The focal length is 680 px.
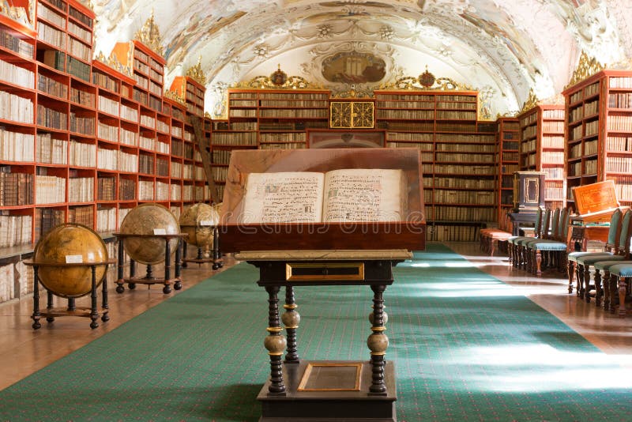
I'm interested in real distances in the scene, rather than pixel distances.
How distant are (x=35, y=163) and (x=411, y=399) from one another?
726cm

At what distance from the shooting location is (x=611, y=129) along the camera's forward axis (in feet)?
42.4

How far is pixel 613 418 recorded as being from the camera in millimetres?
4188

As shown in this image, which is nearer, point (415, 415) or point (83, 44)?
point (415, 415)

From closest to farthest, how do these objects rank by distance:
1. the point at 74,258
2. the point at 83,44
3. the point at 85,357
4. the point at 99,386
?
the point at 99,386 < the point at 85,357 < the point at 74,258 < the point at 83,44

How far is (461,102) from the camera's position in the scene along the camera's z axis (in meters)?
22.2

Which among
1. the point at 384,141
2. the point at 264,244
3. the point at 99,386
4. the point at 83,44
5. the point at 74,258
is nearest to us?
the point at 264,244

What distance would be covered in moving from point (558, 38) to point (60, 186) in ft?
39.6

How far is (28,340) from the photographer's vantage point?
21.2 feet

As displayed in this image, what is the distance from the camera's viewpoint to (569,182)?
607 inches

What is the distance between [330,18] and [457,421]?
17.7 metres

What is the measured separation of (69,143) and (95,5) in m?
2.95

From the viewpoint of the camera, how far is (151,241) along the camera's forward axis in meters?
9.70

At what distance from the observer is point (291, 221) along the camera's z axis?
394cm

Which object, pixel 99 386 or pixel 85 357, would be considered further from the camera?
pixel 85 357

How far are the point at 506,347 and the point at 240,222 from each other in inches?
132

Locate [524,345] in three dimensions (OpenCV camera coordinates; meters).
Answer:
(1.94, 1.25, 6.31)

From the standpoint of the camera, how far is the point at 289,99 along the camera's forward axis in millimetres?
22312

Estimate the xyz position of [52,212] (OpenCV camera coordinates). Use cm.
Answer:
(-415, 2, 1070)

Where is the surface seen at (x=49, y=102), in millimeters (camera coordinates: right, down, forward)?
(-4333, -1765, 11031)

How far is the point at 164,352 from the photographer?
5984 millimetres

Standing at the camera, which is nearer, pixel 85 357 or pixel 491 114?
pixel 85 357

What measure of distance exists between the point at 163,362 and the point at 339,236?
2507mm
